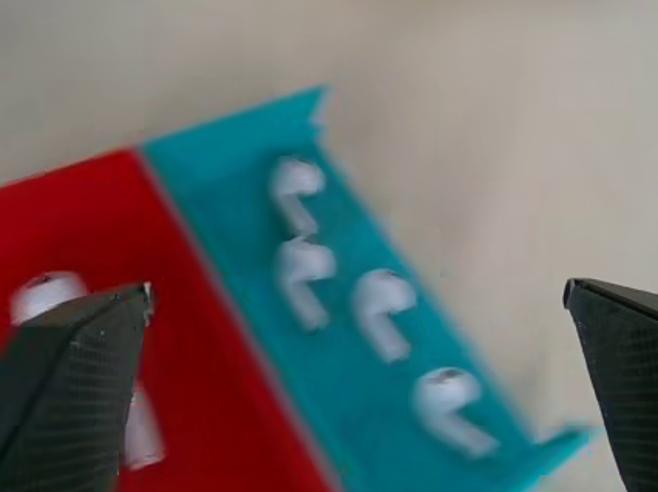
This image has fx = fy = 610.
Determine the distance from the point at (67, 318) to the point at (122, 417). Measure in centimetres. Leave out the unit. 2.0
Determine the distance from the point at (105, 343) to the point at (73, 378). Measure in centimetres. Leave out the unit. 1.2
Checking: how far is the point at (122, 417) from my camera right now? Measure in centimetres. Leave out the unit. 8.9
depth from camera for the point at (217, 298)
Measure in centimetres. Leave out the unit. 19.2
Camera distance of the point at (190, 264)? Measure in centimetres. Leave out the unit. 19.6
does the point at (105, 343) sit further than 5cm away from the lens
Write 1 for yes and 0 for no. 1
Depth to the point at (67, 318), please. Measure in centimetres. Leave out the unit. 7.8
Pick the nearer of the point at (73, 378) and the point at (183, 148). point at (73, 378)
